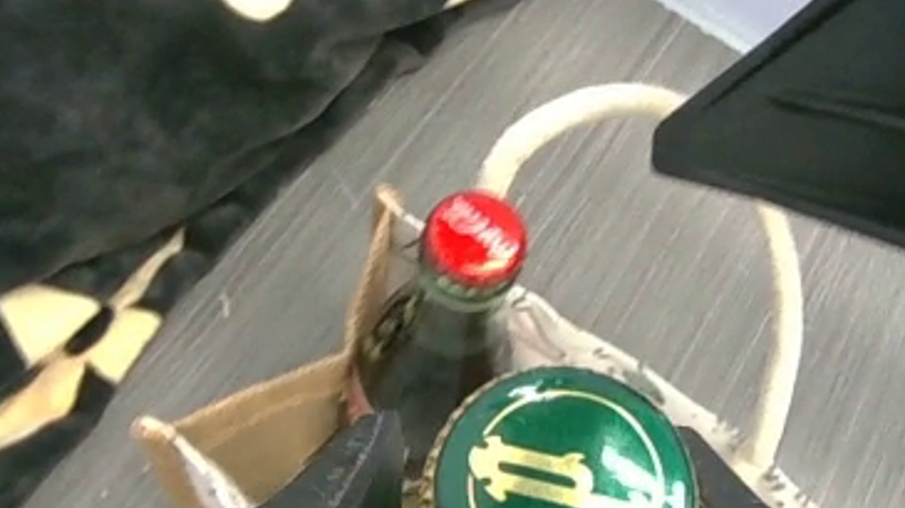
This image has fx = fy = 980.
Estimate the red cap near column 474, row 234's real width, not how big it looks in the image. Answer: Roughly 26 millimeters.
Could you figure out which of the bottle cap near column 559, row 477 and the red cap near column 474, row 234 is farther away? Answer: The red cap is the more distant one.
